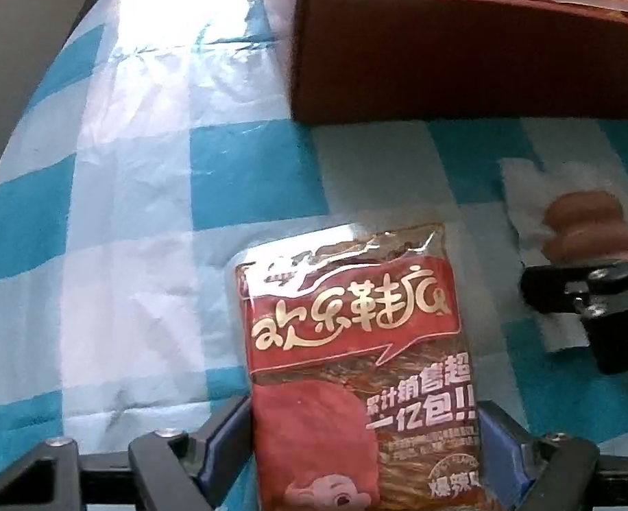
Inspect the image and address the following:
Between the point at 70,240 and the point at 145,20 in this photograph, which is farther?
the point at 145,20

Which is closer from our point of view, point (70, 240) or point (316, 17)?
point (316, 17)

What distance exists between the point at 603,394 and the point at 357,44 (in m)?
0.167

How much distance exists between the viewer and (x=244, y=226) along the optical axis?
0.643ft

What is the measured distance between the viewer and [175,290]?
0.181m

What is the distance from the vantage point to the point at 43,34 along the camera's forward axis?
0.429 meters

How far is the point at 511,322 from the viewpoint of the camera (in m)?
0.183

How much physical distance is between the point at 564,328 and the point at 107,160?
0.671ft

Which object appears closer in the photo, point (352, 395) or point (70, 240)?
point (352, 395)

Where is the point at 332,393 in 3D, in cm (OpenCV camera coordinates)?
(0.5, 3.9, 14.0)

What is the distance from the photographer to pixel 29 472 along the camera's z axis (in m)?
0.077

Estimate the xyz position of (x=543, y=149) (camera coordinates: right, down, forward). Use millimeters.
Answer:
(112, -54, 231)

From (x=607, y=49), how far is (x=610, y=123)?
58 millimetres

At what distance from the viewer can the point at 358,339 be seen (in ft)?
0.481

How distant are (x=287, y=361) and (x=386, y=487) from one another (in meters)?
0.046

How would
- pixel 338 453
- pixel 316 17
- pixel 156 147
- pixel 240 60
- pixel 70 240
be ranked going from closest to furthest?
pixel 338 453 → pixel 316 17 → pixel 70 240 → pixel 156 147 → pixel 240 60

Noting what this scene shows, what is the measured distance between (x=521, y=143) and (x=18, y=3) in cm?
43.1

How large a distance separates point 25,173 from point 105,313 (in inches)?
3.79

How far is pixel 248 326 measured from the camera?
0.155 metres

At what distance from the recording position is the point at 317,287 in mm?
156

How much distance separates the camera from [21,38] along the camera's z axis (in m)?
0.384

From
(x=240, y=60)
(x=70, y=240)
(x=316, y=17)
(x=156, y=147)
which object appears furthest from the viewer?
(x=240, y=60)

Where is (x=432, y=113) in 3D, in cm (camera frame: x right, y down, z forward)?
(5.4, -6.7, 22.8)
